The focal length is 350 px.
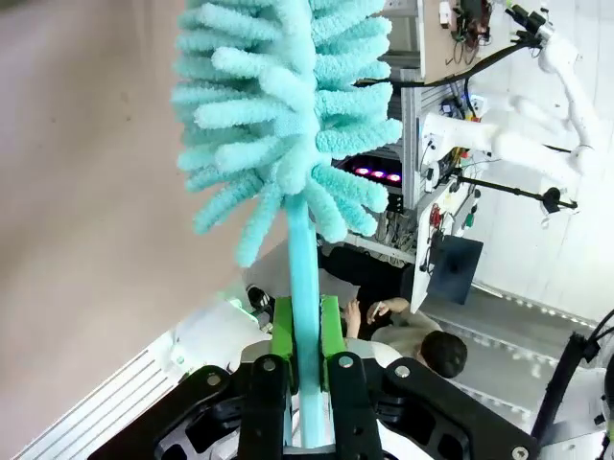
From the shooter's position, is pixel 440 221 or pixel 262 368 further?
pixel 440 221

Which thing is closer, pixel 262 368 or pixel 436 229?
pixel 262 368

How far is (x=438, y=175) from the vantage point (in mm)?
1555

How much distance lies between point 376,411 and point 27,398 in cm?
39.7

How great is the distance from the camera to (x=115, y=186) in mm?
317

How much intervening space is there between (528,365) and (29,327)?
132.68 inches

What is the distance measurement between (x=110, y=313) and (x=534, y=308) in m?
3.77

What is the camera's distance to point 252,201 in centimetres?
48.7

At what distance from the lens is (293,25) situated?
3.72 inches

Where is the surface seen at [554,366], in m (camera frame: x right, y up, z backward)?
(2.231, -1.190, -2.446)

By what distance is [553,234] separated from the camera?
2.58 m

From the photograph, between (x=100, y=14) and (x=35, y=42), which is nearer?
(x=35, y=42)

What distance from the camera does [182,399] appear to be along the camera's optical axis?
0.304 feet

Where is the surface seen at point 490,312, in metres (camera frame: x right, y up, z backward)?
(1.826, -0.775, -3.105)

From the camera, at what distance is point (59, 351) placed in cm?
30.0

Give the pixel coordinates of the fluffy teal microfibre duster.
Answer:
(289, 106)

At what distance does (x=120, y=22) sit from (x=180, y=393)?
0.34 m

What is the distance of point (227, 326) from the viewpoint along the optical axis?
0.57 meters
